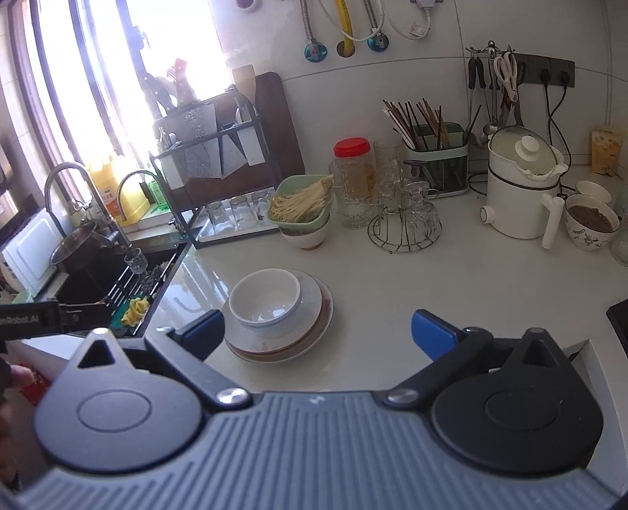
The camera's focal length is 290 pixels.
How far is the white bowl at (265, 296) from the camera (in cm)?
47.4
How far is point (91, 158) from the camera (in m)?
0.860
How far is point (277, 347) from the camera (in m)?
0.410
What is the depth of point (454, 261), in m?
0.528
